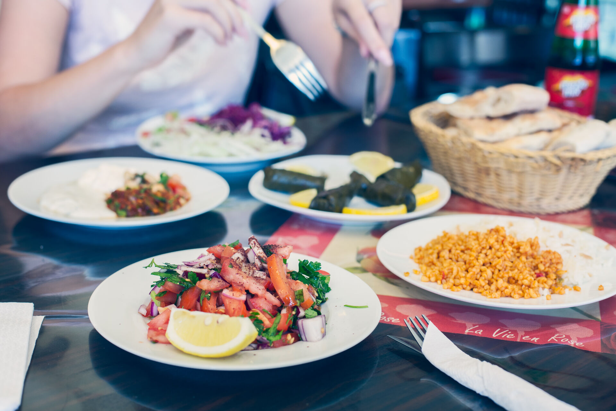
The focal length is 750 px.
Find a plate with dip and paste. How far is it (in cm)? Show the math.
Position in the image: (119, 192)
Opposite edges: (8, 194), (228, 190)
Size in pixels = √((228 − 8)² + (194 − 190)²) = 220 px
Actual size ≈ 22.8 cm
Depth = focal length × actual size / size in pixels = 750 × 22.8 / 220 = 77.7 cm
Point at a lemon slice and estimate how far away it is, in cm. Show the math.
Position in the image: (209, 333)
Opposite edges: (167, 329), (256, 336)
Size in pixels = √((256 − 167)² + (336 − 329)²) = 89 px
Actual size ≈ 6.4 cm
Depth = focal length × actual size / size in pixels = 750 × 6.4 / 89 = 53.9 cm
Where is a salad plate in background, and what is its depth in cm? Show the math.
Position in the image: (290, 355)
Opposite edges: (88, 313), (376, 323)
Size in pixels = √((376 − 88)² + (323 − 313)²) = 288 px
Actual size ≈ 21.7 cm
Depth = focal length × actual size / size in pixels = 750 × 21.7 / 288 = 56.5 cm
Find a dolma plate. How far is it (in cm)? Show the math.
Position in the image: (338, 179)
Opposite edges: (248, 184), (448, 199)
Size in pixels = √((448 − 248)² + (199 − 184)²) = 201 px
Actual size ≈ 22.1 cm
Depth = focal length × actual size / size in pixels = 750 × 22.1 / 201 = 82.5 cm
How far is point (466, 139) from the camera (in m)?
0.80
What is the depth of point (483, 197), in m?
0.83
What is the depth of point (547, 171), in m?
0.77
